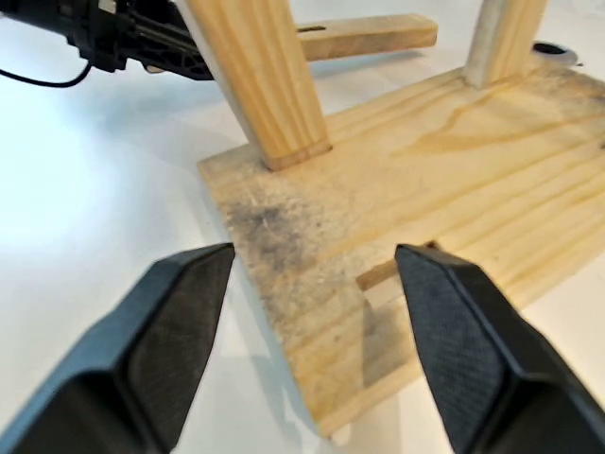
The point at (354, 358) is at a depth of 10.0 centimeters.
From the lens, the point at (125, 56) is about 20.6 centimeters away.
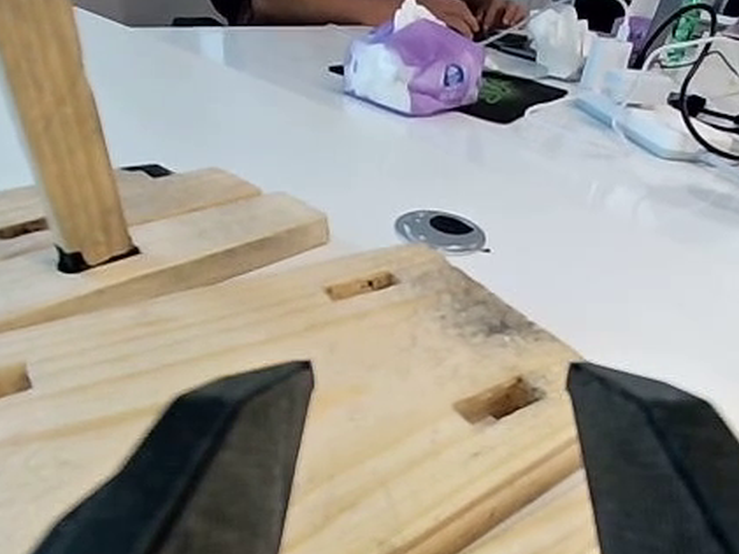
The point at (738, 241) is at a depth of 39.9 centimeters.
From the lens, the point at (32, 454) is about 14.6 centimeters away.
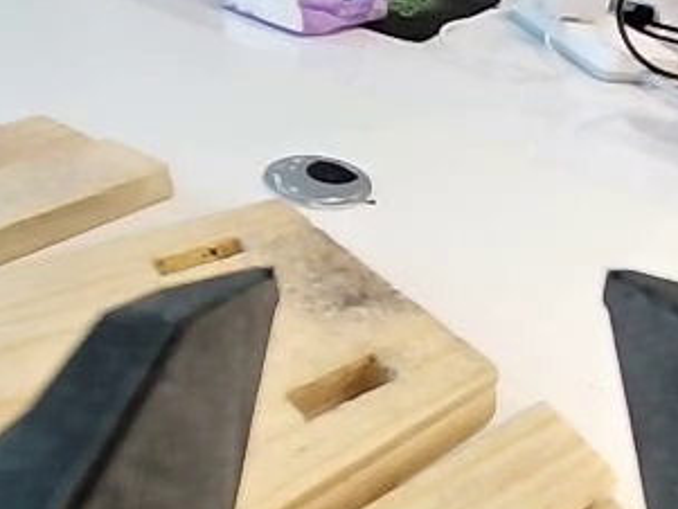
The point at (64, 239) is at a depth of 30.1 centimeters.
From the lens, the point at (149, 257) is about 26.3 centimeters away.
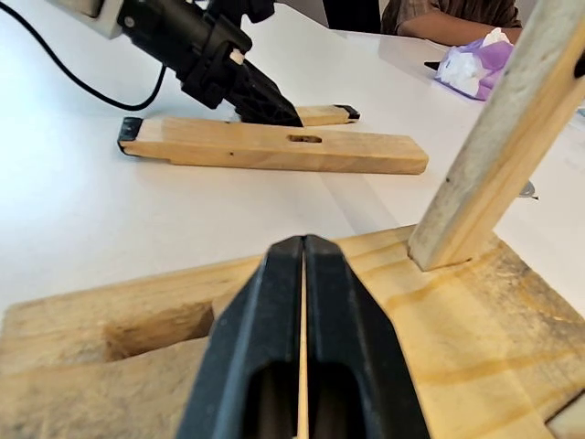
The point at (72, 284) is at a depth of 13.8 centimeters.
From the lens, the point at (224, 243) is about 17.5 centimeters away.
